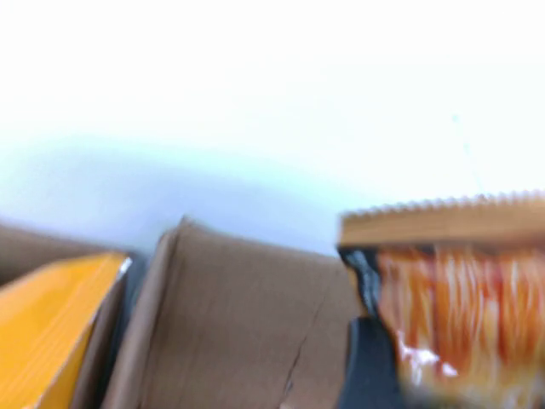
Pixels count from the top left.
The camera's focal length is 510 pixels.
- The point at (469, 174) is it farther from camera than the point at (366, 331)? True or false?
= True.
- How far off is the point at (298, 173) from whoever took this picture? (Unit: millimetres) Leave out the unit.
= 236
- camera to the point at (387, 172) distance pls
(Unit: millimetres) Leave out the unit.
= 234
